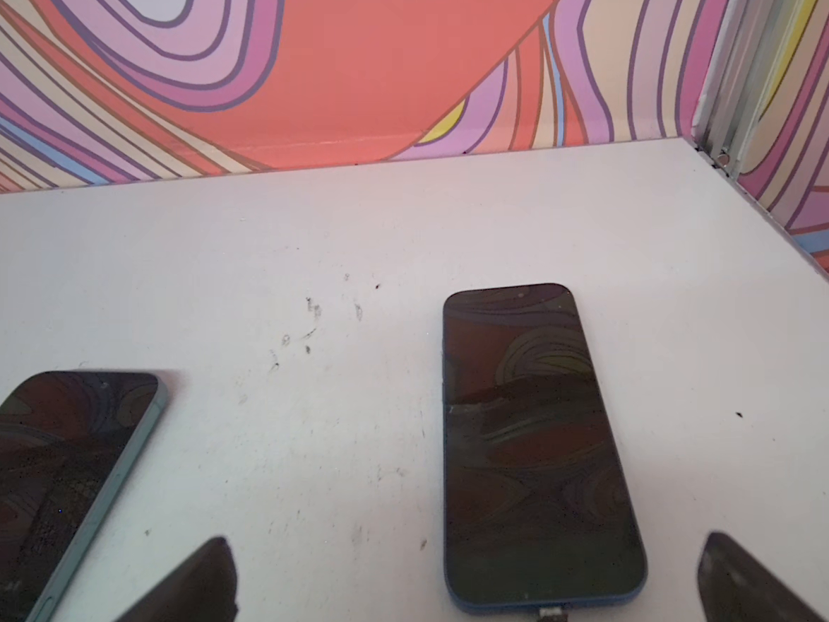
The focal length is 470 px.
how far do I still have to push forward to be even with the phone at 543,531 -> Approximately 0.057 m
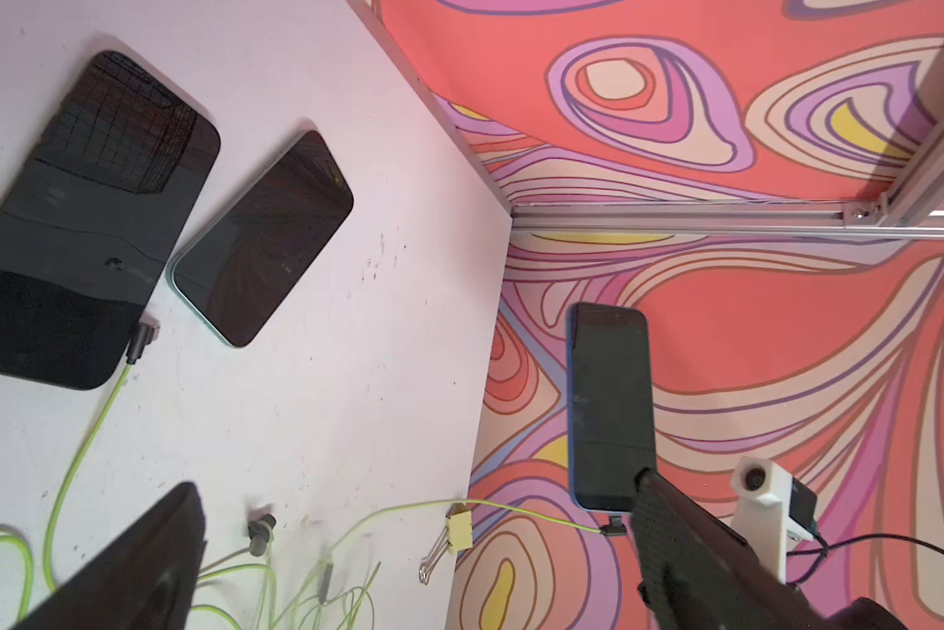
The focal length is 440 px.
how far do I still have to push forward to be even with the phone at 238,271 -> Approximately 0.186 m
